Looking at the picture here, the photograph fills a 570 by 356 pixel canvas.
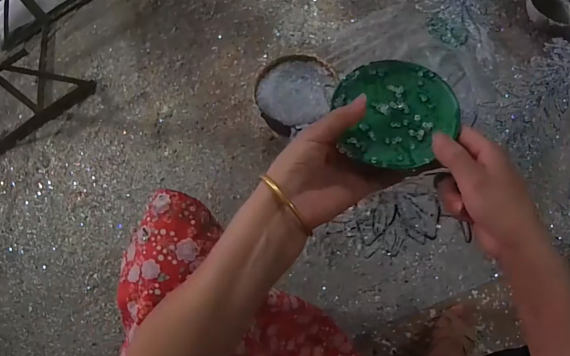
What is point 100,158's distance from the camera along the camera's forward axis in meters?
0.908

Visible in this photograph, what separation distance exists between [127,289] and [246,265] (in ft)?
0.477

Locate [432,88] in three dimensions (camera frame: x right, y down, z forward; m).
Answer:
(0.131, -0.084, 0.326)

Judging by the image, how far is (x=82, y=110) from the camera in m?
0.953

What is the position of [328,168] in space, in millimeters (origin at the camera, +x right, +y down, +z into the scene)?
(35, -8, 311)

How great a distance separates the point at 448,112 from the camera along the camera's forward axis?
0.311 m

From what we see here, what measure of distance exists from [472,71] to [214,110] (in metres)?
0.633

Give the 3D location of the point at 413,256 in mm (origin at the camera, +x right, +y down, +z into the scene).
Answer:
(262, 163, 755)

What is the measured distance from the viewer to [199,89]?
0.935m

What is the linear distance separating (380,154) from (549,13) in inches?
35.61

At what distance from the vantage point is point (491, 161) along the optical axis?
264 mm

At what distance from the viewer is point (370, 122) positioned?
1.064 ft

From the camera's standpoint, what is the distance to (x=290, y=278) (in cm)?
79.0

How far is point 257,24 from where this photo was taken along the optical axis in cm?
96.8

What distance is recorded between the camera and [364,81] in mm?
339
